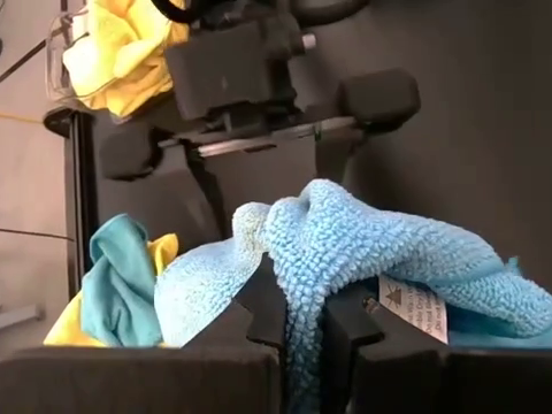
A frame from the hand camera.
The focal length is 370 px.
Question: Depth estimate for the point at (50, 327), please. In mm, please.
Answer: It's 1743 mm away.

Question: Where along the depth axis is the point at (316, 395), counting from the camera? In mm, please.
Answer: Close to 77 mm.

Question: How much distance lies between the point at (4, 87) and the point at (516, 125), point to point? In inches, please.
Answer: Roughly 127.9 in.

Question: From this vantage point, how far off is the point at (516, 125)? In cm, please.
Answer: 34.2 cm.

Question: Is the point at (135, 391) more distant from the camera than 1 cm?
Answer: Yes.

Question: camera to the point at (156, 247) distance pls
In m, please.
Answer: I'd say 0.419 m.

